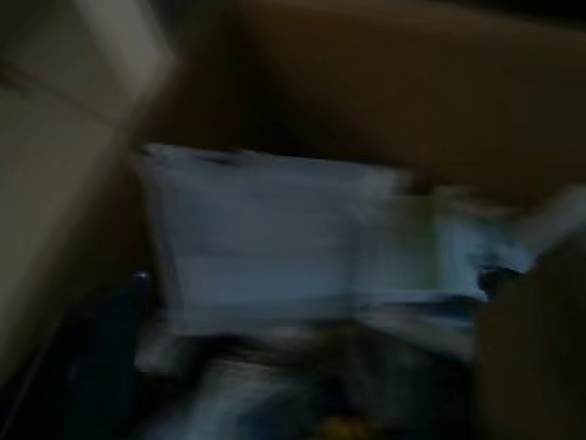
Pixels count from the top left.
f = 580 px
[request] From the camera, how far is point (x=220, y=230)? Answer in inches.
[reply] I'd estimate 9.5 inches.
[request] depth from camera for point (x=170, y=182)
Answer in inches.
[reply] Looks like 9.5 inches.
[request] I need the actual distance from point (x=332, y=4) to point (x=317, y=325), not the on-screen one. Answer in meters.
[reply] Around 0.132 meters.
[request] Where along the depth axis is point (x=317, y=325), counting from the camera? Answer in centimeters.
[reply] Around 24.1 centimeters.
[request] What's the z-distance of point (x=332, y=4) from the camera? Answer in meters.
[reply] Maybe 0.232 meters.
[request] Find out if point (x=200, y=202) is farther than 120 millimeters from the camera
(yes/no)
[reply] Yes.
